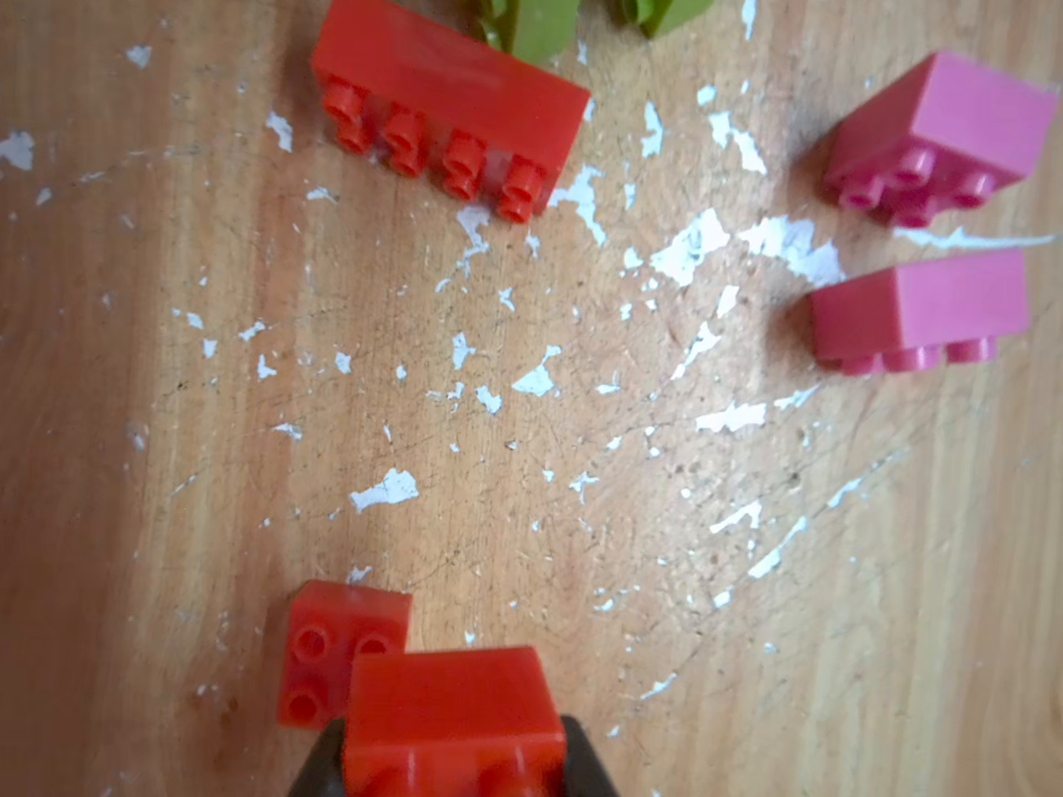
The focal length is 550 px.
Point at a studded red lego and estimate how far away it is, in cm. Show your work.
Location: (469, 113)
Endpoints: (314, 52), (564, 163)
Size in pixels = √((564 - 314)² + (163 - 52)²) = 274 px
Real size ≈ 6.4 cm
Depth = focal length · real size / size in pixels = 550 · 6.4 / 274 = 12.8 cm
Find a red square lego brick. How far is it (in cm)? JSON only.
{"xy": [452, 721], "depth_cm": 7.8}
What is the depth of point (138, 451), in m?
0.160
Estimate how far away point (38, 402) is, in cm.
15.9
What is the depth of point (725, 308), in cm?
16.1
